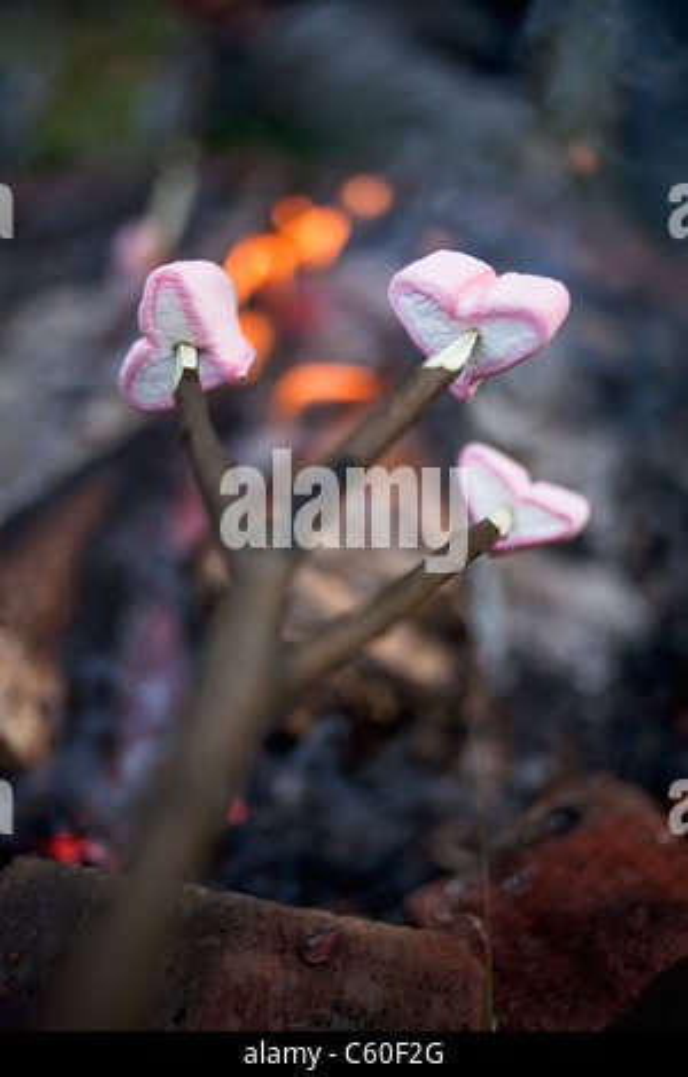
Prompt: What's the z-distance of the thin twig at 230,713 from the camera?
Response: 0.233 meters

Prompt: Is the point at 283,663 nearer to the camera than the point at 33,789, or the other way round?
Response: The point at 283,663

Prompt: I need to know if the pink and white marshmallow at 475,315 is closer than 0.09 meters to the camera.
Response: No

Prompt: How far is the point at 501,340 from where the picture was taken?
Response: 0.222 meters

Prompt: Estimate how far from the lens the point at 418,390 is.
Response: 0.231 meters

